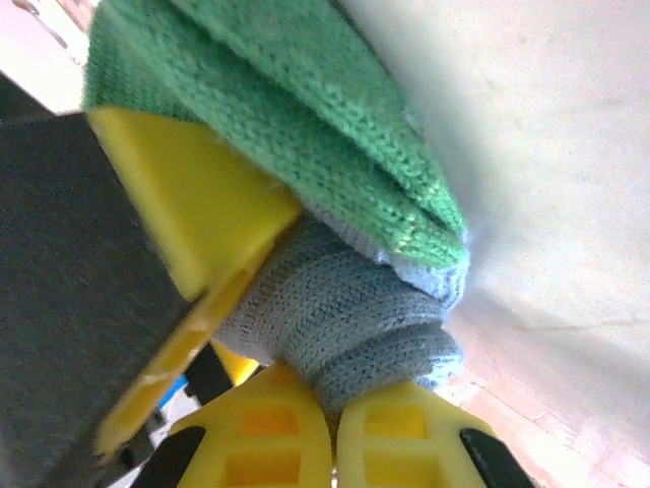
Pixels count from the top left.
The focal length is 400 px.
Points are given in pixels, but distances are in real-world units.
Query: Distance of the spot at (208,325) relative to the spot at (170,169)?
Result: About 0.027m, straight-line.
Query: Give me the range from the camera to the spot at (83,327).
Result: 0.053m.
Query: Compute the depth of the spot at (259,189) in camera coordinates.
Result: It's about 0.074m away.
